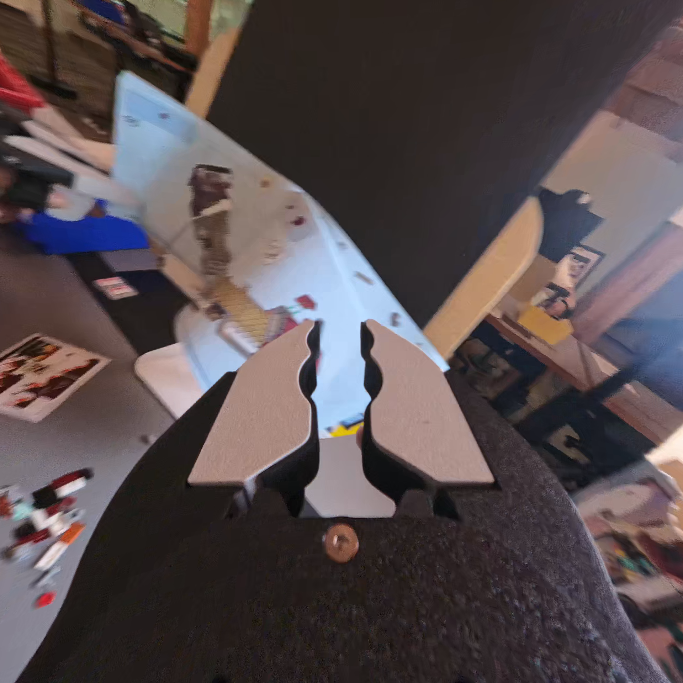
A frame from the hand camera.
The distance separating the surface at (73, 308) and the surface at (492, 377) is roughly 2788mm.
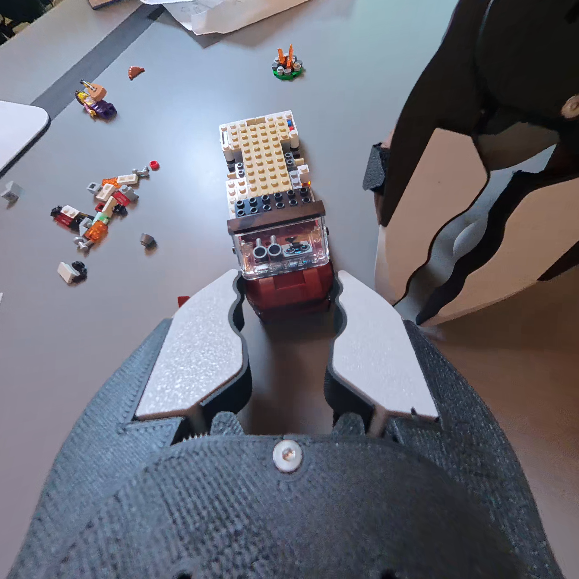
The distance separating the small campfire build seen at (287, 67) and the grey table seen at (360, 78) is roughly 77mm.
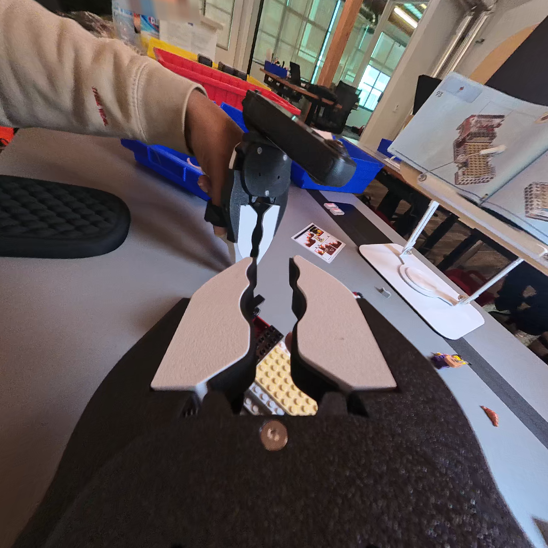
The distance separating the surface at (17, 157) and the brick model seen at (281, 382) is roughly 474mm.
